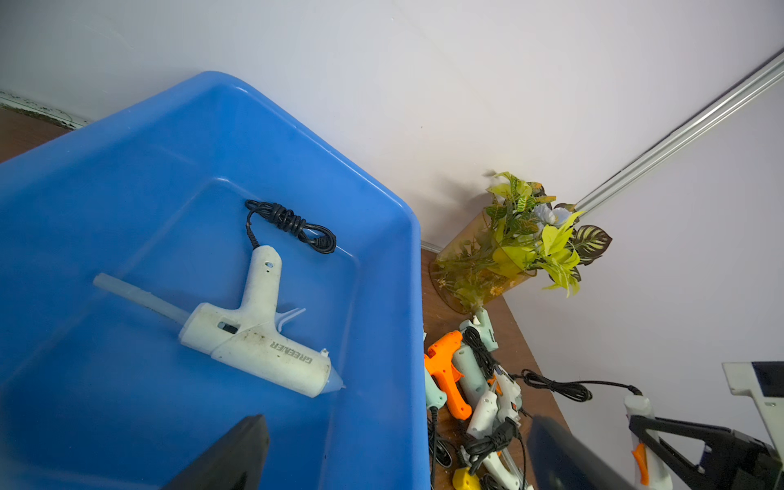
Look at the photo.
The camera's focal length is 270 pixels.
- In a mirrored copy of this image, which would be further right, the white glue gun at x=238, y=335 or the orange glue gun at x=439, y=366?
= the white glue gun
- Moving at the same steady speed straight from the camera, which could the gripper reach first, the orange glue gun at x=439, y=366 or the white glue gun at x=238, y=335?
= the white glue gun
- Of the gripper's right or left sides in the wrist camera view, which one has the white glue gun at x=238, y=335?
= left
